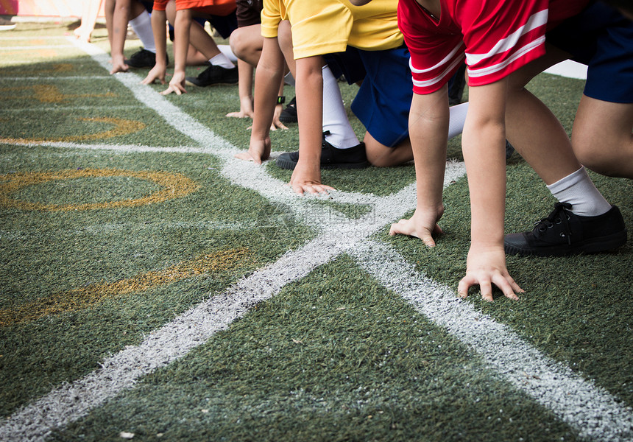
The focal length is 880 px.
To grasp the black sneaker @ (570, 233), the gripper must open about 0.09 m.
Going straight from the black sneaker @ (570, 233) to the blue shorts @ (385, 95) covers 0.70 m.
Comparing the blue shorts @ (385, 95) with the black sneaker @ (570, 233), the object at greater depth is the blue shorts.
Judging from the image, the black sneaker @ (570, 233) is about 0.22 m long.
